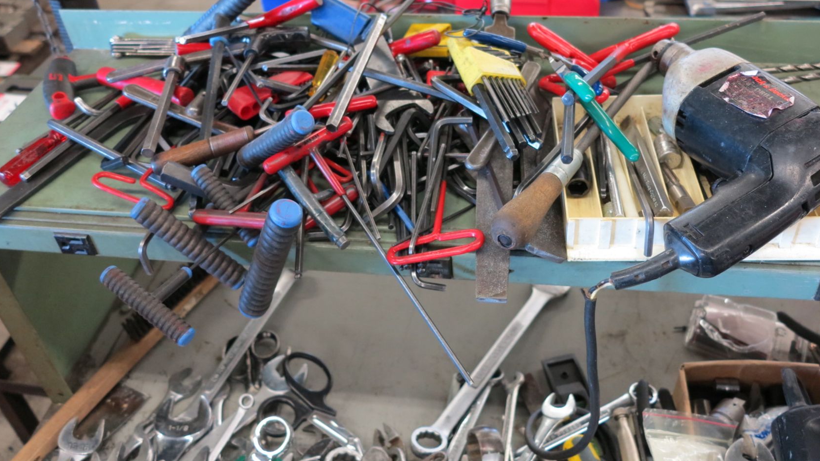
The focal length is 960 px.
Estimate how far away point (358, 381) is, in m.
1.316
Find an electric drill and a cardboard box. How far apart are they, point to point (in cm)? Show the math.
Electric drill: pixel (750, 159), depth ≈ 87.7 cm
Cardboard box: pixel (748, 377), depth ≈ 118.9 cm
Difference across the image ≈ 29.3 cm
Depth difference = 118.9 - 87.7 = 31.2 cm
Straight-line distance = sqrt(difference across the image^2 + depth difference^2) = sqrt(29.3^2 + 31.2^2) = 42.8 cm
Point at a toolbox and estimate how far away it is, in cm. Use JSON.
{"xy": [629, 228], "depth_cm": 89.4}
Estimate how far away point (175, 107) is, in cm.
107.1
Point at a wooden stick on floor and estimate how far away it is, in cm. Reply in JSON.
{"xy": [95, 390], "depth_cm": 126.9}
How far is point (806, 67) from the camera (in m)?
1.113
